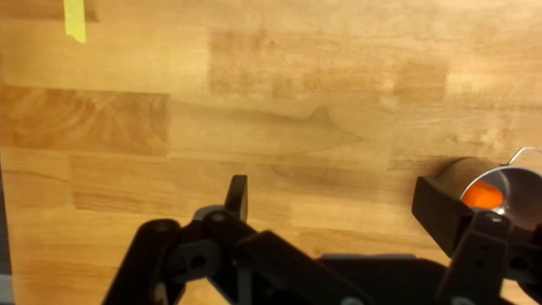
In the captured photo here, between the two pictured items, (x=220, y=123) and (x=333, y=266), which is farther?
(x=220, y=123)

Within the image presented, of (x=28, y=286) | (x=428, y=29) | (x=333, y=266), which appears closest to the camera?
(x=333, y=266)

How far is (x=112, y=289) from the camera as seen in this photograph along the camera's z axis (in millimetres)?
81

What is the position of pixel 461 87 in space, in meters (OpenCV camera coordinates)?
(0.215, -0.075, 0.352)

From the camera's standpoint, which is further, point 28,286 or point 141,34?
point 28,286

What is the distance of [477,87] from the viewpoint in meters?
0.350

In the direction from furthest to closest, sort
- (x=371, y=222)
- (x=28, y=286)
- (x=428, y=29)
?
(x=28, y=286) > (x=371, y=222) > (x=428, y=29)

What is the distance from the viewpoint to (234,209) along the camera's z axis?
12.5 centimetres

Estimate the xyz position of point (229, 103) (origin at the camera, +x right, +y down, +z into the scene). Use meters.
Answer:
(-0.052, -0.061, 0.379)

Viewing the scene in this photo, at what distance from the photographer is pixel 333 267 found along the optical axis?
89 mm

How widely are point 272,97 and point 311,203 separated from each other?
0.463ft

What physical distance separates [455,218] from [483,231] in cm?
2.0

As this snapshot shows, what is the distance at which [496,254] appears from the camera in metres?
0.088

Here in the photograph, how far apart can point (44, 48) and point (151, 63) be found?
137 millimetres

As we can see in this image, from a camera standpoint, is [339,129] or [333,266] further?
[339,129]

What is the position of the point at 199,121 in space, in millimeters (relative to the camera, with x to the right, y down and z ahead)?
(-90, -40, 386)

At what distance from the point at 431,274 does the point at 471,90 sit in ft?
1.101

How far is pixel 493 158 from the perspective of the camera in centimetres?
36.2

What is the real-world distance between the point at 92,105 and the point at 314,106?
0.918 feet

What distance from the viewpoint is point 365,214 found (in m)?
0.387

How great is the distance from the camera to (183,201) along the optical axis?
406mm

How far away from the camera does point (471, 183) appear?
0.306 metres

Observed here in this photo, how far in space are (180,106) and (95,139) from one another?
12.3 centimetres
